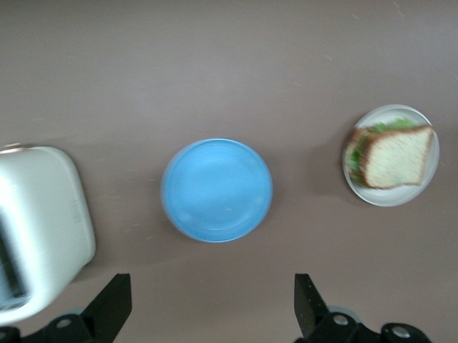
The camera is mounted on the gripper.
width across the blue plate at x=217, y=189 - 20.6 cm
